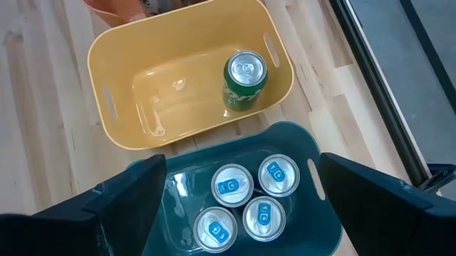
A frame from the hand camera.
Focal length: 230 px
Which way is the yellow bin at (159, 57) from the fingertips, left or right, and how far? Give it in centimeters.
Answer: 13.4 cm left
What lateral correction lines the TCP up with the teal bin at (309, 237)? Give it in centimeters.
Answer: 11.0 cm right
What is the remaining forward travel for the fingers to reach the green can at (246, 70)? Give it in centimeters.
Answer: 23.5 cm
Is the gripper going to be short of the teal bin at (309, 237) even after moving 8.4 cm in the direction it points? Answer yes or no.
Answer: Yes
In this camera frame, is the green can at (246, 70) above or below where the gripper is pointing, i.e. should it move up or down?
Answer: Up
how far ahead along the gripper direction is the yellow bin at (159, 57)
Give it in centimeters.
Answer: 34.5 cm
